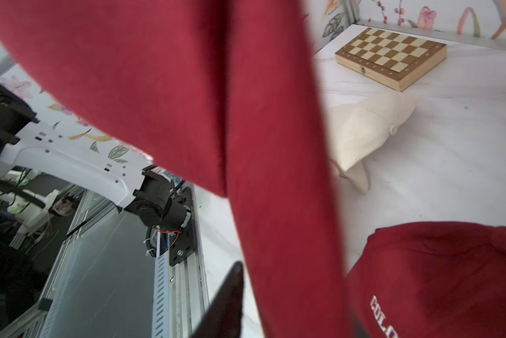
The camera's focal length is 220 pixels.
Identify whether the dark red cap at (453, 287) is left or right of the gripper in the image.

right

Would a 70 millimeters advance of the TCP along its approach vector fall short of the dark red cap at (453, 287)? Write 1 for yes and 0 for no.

0

